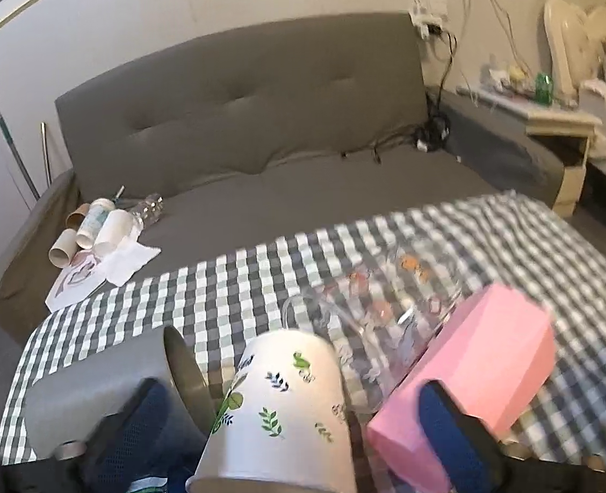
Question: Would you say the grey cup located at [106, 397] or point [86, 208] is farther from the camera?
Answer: My answer is point [86, 208].

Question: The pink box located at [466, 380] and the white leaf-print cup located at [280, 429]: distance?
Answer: 7.8 cm or so.

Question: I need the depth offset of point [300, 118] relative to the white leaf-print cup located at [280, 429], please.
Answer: Point [300, 118] is 82.9 cm farther back.

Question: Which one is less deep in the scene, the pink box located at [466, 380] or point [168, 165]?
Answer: Closer: the pink box located at [466, 380]

